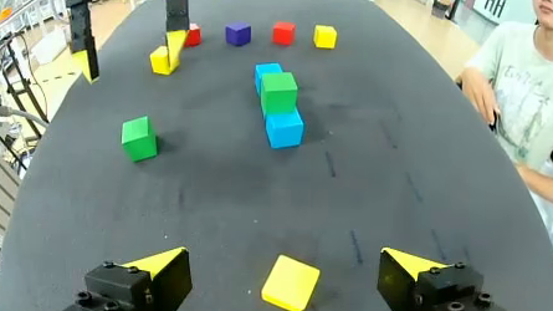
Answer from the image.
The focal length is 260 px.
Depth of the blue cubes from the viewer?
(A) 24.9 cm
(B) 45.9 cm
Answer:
(A)
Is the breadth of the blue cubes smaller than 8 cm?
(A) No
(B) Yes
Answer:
(B)
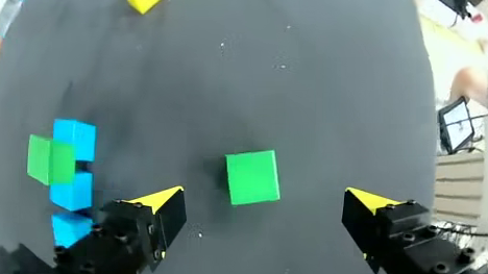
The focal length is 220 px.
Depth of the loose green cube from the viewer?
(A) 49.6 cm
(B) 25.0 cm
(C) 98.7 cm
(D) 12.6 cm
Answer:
(D)
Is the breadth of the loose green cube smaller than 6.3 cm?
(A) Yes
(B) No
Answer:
(A)
